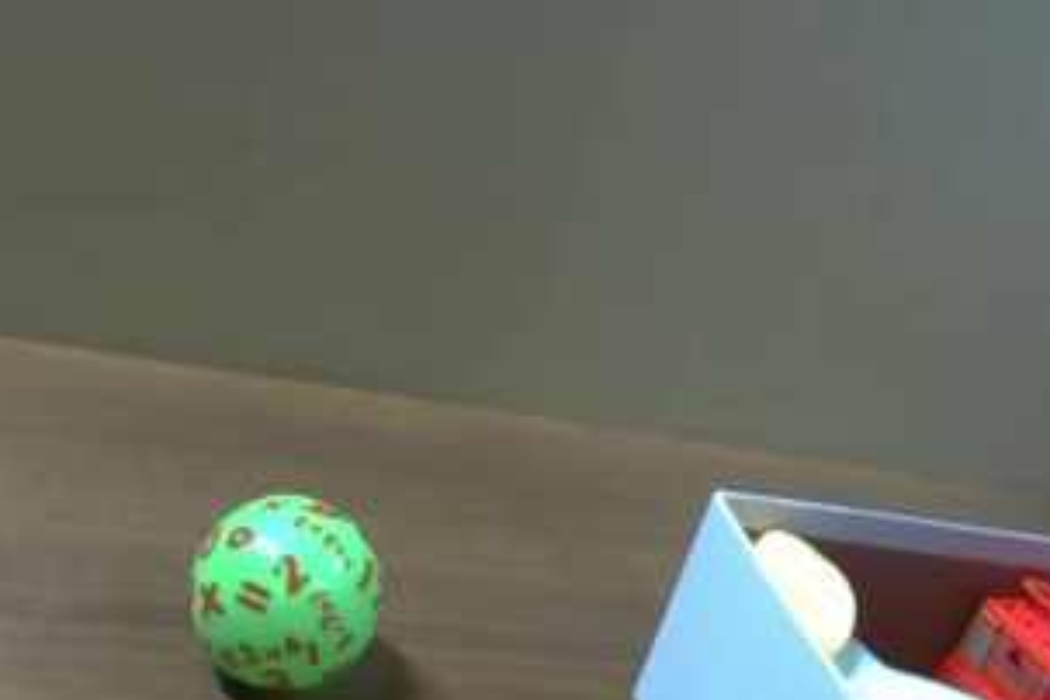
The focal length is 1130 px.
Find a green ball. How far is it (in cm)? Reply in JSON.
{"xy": [289, 580], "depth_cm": 35.3}
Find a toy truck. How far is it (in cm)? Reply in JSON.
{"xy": [1044, 663], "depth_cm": 37.8}
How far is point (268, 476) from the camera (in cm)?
51.5
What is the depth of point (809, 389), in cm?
65.1
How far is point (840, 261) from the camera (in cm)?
60.9
